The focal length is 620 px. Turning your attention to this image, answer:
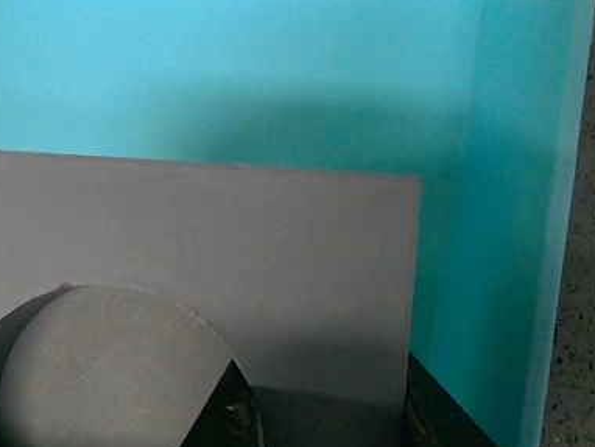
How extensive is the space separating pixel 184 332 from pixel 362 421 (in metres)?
0.031

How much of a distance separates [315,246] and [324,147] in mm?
149

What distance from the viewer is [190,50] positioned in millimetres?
246

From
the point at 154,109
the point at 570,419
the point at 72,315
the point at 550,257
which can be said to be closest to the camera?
the point at 72,315

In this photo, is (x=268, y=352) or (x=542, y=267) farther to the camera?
(x=542, y=267)

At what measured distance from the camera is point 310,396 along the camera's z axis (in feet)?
0.288

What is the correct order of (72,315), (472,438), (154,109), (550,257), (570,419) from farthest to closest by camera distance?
(154,109) → (570,419) → (550,257) → (72,315) → (472,438)

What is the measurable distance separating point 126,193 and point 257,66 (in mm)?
163

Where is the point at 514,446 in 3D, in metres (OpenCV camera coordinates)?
(0.042, 0.043, 0.123)

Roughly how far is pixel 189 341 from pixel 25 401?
0.100 feet

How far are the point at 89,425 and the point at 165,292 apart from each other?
31 mm

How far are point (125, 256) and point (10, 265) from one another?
0.059ft

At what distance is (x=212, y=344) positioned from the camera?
9.9 cm

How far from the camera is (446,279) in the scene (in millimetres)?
220

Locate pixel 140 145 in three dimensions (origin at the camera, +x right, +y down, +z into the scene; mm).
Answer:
(-62, -31, 241)

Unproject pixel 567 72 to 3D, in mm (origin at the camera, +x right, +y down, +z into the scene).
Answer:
(55, -31, 131)

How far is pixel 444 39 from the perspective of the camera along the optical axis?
236mm

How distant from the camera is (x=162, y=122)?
0.242m

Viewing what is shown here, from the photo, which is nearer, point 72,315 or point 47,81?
point 72,315

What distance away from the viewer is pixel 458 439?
0.077 metres

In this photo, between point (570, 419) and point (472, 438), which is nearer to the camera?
point (472, 438)

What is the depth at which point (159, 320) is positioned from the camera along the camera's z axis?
9.9 cm

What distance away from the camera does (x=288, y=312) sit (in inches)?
3.47
